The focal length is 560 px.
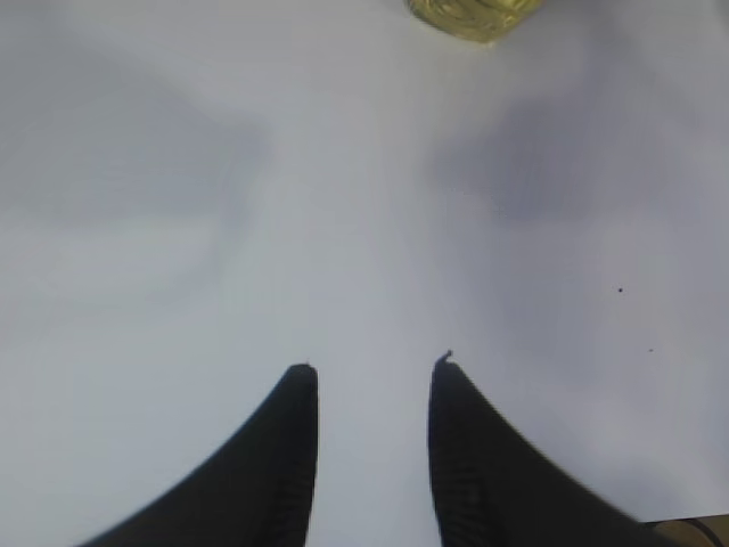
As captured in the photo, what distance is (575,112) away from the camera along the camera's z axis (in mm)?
310

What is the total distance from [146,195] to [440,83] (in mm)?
160

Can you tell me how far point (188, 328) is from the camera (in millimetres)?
282

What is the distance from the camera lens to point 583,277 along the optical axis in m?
0.316

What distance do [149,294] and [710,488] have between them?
34.0 centimetres

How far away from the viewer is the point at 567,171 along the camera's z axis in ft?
1.019

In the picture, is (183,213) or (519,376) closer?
(183,213)

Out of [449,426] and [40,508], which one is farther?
[40,508]

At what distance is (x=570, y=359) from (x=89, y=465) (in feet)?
0.844

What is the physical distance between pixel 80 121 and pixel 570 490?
270mm

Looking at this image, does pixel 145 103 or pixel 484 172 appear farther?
pixel 484 172

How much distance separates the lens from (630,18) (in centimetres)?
31.2

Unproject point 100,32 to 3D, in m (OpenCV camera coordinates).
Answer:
(-0.124, -0.105, 0.267)

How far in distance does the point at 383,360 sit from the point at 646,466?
0.170 metres

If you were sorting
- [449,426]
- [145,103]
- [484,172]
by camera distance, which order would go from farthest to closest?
[484,172], [145,103], [449,426]

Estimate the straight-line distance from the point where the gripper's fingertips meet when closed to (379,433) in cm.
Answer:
19.1

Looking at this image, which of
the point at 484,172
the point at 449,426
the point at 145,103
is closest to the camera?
the point at 449,426

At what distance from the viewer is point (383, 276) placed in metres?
0.297

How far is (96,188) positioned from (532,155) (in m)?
0.224

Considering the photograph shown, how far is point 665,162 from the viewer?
1.050ft

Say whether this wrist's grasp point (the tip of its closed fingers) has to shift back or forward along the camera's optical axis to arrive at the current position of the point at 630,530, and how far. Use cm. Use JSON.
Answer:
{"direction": "back", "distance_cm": 5.7}

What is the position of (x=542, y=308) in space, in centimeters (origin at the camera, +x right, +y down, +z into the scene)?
(9.9, 3.0, 31.2)

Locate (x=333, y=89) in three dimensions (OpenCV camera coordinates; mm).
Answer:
(-16, -84, 287)

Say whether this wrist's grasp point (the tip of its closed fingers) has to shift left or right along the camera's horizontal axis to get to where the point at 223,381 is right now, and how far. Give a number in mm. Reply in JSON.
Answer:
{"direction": "left", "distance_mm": 74}

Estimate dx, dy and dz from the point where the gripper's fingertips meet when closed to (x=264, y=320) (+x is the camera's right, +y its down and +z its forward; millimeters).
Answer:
(-53, 2, 167)

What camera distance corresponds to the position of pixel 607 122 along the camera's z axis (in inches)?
12.32

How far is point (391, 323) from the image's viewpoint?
0.299m
